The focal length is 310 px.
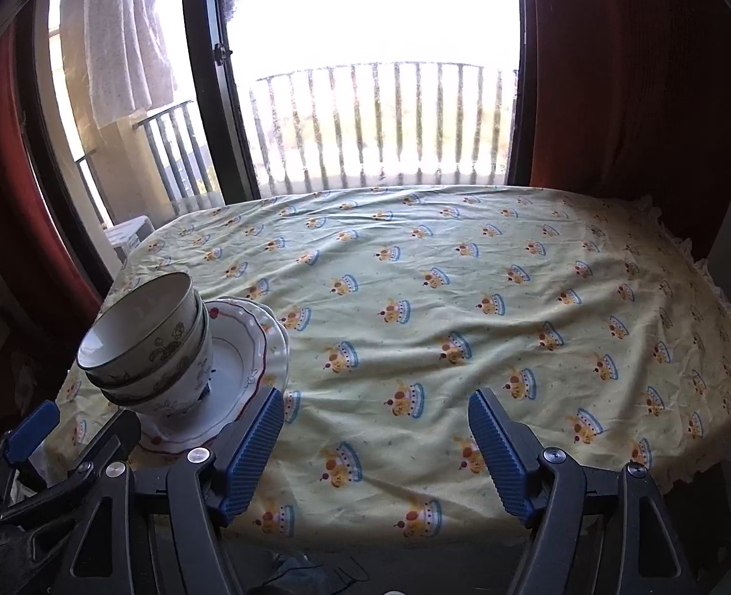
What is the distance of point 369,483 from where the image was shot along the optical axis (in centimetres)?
22.0

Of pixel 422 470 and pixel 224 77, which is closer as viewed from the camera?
pixel 422 470

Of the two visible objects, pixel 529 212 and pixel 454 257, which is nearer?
pixel 454 257

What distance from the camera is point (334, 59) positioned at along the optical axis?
0.584 meters

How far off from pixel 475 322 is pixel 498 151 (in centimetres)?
62.3

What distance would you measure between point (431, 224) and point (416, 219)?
29 mm

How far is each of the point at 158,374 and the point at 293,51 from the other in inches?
29.64

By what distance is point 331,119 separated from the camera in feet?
2.275

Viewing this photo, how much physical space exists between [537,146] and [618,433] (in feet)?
2.016

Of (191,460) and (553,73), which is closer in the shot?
(191,460)

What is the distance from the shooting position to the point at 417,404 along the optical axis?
27.1 cm

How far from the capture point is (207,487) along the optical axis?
67mm

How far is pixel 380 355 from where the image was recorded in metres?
0.313

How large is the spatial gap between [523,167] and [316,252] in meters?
0.616

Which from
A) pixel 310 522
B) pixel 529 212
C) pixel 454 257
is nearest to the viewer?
pixel 310 522

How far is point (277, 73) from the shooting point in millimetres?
601

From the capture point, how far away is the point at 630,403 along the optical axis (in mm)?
227

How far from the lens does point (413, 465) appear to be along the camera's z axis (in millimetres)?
226

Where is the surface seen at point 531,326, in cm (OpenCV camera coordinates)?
(19.0, 3.1, 32.0)

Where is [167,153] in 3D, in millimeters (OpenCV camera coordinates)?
(-1600, -1173, 1941)

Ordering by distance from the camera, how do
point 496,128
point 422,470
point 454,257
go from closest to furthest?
1. point 422,470
2. point 454,257
3. point 496,128

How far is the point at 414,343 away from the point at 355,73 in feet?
2.168

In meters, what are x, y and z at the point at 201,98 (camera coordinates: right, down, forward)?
(-0.399, -0.484, 0.560)
